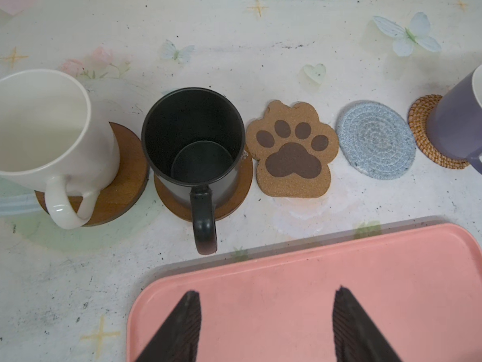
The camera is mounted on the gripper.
Query: Which would a vertical shutter slit moving right-to-left across the frame expose last, the black mug or the tan woven round?
Result: the black mug
Query: Someone behind the camera has a finger on the tan woven round. Should I tell them to slide it right or left to reach the black mug?
Result: left
Query: Suppose a robot must pull the brown disc, not push it, so it ends up further off-centre in the image. Which side of the brown disc should the gripper hold, left or right?
Result: left
